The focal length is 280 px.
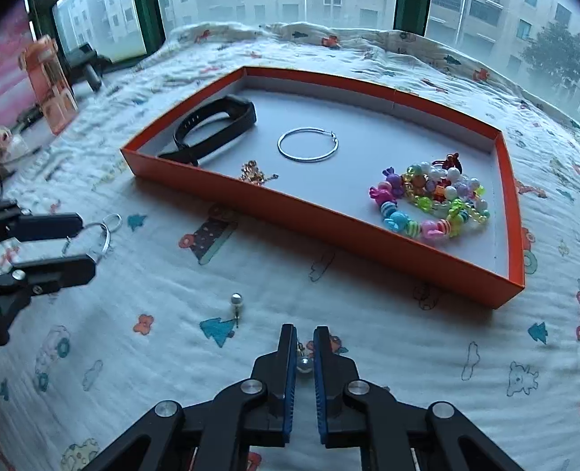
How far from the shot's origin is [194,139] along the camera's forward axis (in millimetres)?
240

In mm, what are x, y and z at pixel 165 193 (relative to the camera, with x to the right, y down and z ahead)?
(-97, -34, 197)

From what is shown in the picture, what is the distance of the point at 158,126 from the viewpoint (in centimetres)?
22.2

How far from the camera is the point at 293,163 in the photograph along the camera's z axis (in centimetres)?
20.5

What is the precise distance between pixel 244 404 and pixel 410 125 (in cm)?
27.1

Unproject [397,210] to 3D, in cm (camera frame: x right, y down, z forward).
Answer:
(6.7, -1.7, 16.3)

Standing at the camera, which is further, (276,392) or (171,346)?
(171,346)

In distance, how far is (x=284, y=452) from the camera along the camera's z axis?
0.092 metres

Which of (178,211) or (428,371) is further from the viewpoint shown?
(178,211)

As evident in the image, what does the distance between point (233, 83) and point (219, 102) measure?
64mm

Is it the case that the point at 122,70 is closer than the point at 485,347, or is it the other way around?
the point at 485,347

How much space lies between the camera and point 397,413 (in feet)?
0.187

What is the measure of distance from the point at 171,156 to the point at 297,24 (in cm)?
41.6

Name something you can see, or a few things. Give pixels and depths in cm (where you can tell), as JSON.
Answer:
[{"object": "orange bottle", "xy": [47, 85]}, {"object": "pearl stud earring", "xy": [304, 365], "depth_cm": 11.8}]

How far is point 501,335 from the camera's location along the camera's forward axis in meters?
0.115

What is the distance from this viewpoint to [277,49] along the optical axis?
1.305 ft

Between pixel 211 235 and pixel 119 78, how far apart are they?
1.668 feet

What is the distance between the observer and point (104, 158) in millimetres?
246
